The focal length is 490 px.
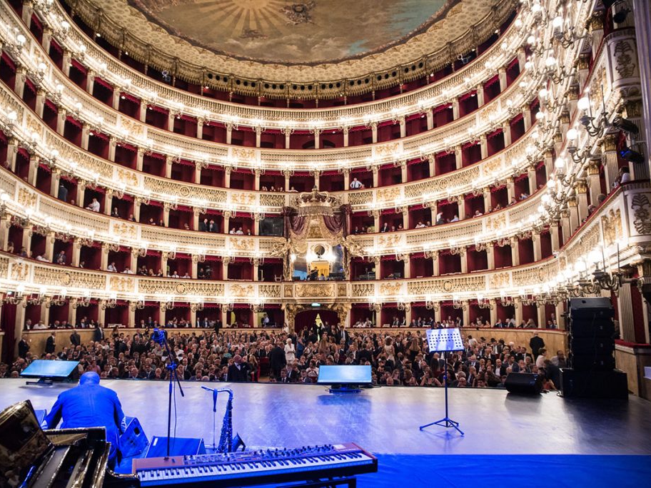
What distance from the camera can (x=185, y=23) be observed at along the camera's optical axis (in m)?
30.5

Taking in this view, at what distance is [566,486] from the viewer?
5.34 m

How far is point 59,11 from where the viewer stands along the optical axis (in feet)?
81.3

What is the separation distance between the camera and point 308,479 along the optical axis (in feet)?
12.8

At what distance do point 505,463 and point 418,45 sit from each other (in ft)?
103

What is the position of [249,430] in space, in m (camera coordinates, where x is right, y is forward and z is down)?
(-1.26, 8.06, 3.09)

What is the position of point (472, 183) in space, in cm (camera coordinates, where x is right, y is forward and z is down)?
(886, 2933, -368)

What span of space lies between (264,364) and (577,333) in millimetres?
13109

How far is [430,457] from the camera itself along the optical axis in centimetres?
640

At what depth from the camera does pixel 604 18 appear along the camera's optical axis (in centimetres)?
1188

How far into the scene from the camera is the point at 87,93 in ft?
89.9

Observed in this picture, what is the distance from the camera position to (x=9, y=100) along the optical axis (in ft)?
64.8

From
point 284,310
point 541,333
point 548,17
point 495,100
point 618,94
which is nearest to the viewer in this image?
point 618,94

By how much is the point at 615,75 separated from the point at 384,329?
74.4ft

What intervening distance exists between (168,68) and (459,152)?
2093 cm

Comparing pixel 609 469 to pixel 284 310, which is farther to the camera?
pixel 284 310

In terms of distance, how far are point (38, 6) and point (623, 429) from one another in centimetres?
2705

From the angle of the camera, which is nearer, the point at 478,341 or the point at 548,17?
the point at 548,17

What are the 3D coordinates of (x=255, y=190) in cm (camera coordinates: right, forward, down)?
(-508, 3526, -390)

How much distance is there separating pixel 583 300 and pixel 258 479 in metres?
9.02

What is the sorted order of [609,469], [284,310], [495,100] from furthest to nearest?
1. [284,310]
2. [495,100]
3. [609,469]

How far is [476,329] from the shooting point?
27.1 metres

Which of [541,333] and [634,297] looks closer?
[634,297]
